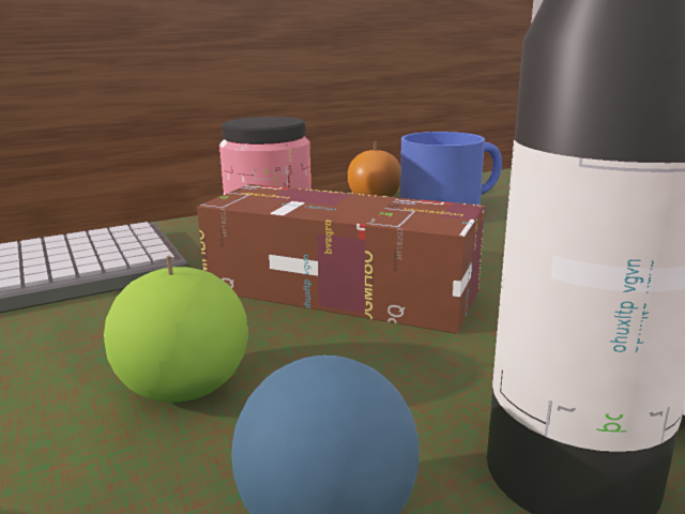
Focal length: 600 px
The straight-line distance between the ball located at (325, 441) and the surface at (507, 493) is 4.1 inches.
The straight-line distance between the surface at (331, 216) and the mug located at (446, 167) is 8.7 inches.
The straight-line distance between the box located at (347, 253) and the surface at (133, 132) is 19.2 inches.
